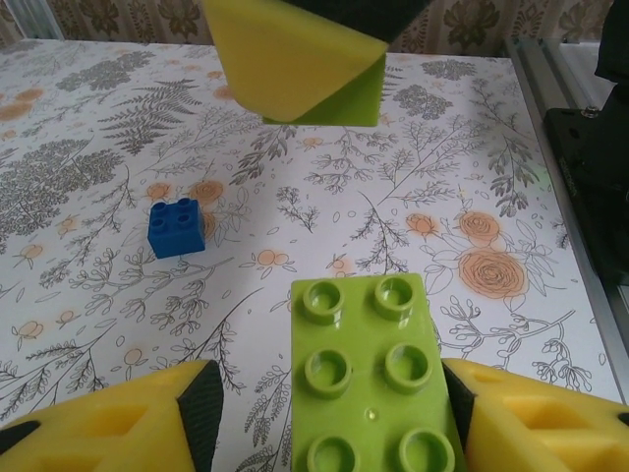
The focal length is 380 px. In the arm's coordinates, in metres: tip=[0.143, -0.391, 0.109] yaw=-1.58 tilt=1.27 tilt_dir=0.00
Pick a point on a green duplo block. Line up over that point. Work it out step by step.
Green duplo block: at (371, 410)
Where the gripper would land: (325, 376)
Error right in the picture ≈ 0.009 m
Error up in the picture ≈ -0.015 m
Picture right, in the arm's axes = (cos(yaw), sin(yaw)) = (cos(-1.58), sin(-1.58)) = (-0.009, -1.000)
Picture up, in the arm's axes = (-sin(yaw), cos(yaw)) = (1.000, -0.009)
Move = error right × picture right + error up × picture up = 0.009 × (-0.009, -1.000) + (-0.015) × (1.000, -0.009) = (-0.015, -0.009) m
New position = tip + move = (0.143, -0.391) + (-0.015, -0.009) = (0.128, -0.400) m
Distance to move = √((-0.015)² + (-0.009)²) = 0.017 m
Already lined up (within 0.02 m)? 0.017 < 0.02, so yes
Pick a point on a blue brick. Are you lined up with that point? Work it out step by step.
Blue brick: at (175, 223)
Where the gripper would land: (325, 376)
Error right in the picture ≈ -0.097 m
Error up in the picture ≈ 0.140 m
Picture right, in the arm's axes = (cos(yaw), sin(yaw)) = (cos(-1.58), sin(-1.58)) = (-0.009, -1.000)
Picture up, in the arm's axes = (-sin(yaw), cos(yaw)) = (1.000, -0.009)
Move = error right × picture right + error up × picture up = -0.097 × (-0.009, -1.000) + 0.140 × (1.000, -0.009) = (0.141, 0.096) m
New position = tip + move = (0.143, -0.391) + (0.141, 0.096) = (0.284, -0.295) m
Distance to move = √(0.141² + 0.096²) = 0.171 m
Lined up (within 0.02 m)? 0.171 ≥ 0.02, so no
